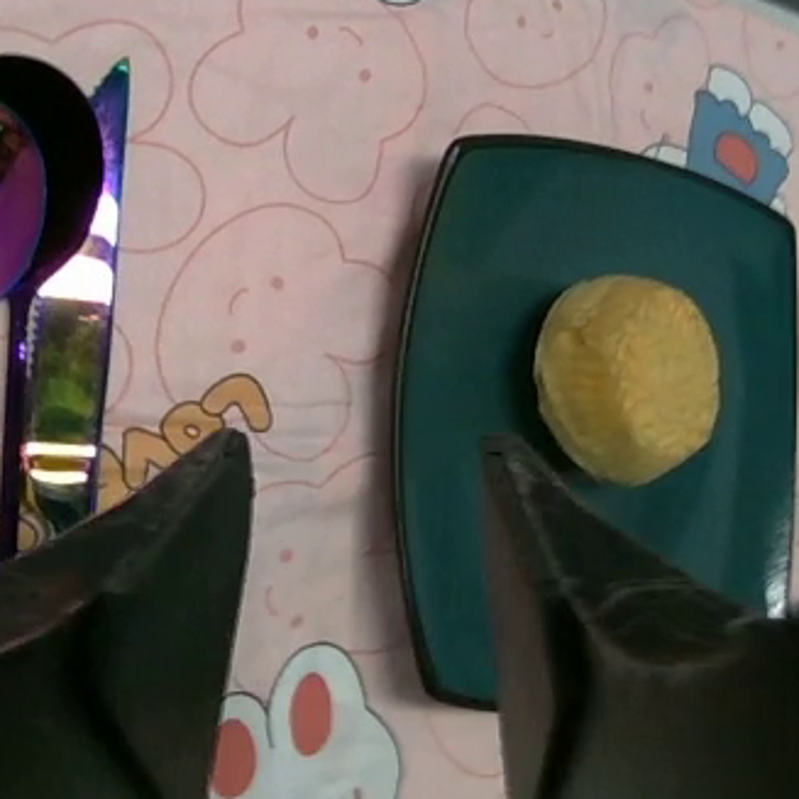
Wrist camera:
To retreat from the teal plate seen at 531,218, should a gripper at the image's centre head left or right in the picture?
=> left
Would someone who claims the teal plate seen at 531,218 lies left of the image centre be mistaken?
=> yes
